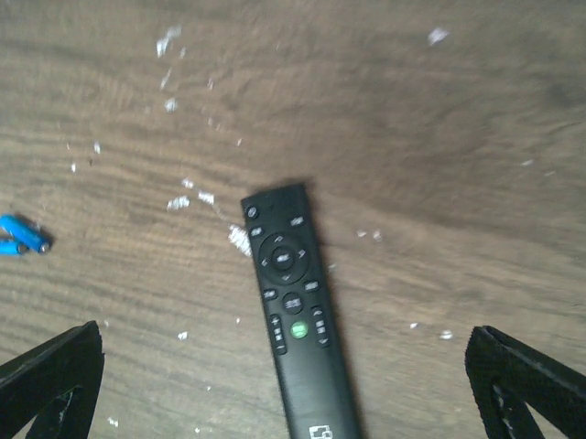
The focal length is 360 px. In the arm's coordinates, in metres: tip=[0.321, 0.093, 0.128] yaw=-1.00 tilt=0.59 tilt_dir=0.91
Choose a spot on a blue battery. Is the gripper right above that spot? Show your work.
Blue battery: pixel (23, 233)
Spot straight below the gripper: (339, 302)
Offset right in the image ≈ -0.223 m
Offset up in the image ≈ 0.041 m
Image right, in the arm's axes = (cos(yaw), sin(yaw)) = (cos(-1.00), sin(-1.00)) = (0.540, -0.841)
Image up, in the arm's axes = (-sin(yaw), cos(yaw)) = (0.841, 0.540)
Move = offset right * image right + offset up * image up = -0.223 * (0.540, -0.841) + 0.041 * (0.841, 0.540) = (-0.086, 0.210) m
Goal = tip + move = (0.321, 0.093) + (-0.086, 0.210) = (0.235, 0.303) m
Distance to move = sqrt((-0.086)^2 + 0.210^2) = 0.227 m
Lined up (within 0.02 m)? 0.227 >= 0.02, so no
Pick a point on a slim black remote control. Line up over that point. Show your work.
Slim black remote control: pixel (316, 392)
Spot straight below the gripper: (339, 302)
Offset right in the image ≈ -0.013 m
Offset up in the image ≈ -0.048 m
Image right, in the arm's axes = (cos(yaw), sin(yaw)) = (cos(-1.00), sin(-1.00)) = (0.540, -0.841)
Image up, in the arm's axes = (-sin(yaw), cos(yaw)) = (0.841, 0.540)
Move = offset right * image right + offset up * image up = -0.013 * (0.540, -0.841) + (-0.048) * (0.841, 0.540) = (-0.047, -0.015) m
Goal = tip + move = (0.321, 0.093) + (-0.047, -0.015) = (0.274, 0.078) m
Distance to move = sqrt((-0.047)^2 + (-0.015)^2) = 0.049 m
Lined up to begin with (within 0.02 m)? 0.049 >= 0.02, so no
